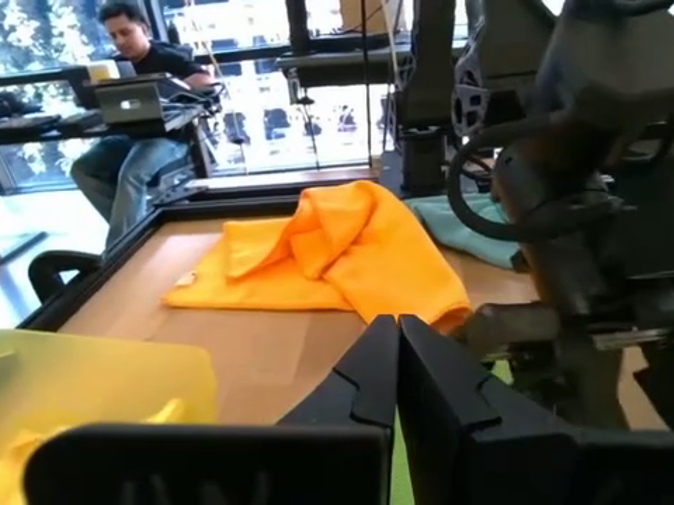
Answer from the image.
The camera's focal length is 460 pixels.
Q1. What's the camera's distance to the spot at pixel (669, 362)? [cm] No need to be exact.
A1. Estimated at 24 centimetres.

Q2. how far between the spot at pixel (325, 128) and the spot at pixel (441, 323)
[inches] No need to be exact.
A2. I get 115 inches.

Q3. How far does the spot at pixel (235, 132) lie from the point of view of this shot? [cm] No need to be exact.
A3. About 322 centimetres.

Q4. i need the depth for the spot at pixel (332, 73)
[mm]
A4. The depth is 991 millimetres.

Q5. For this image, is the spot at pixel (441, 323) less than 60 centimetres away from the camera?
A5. yes

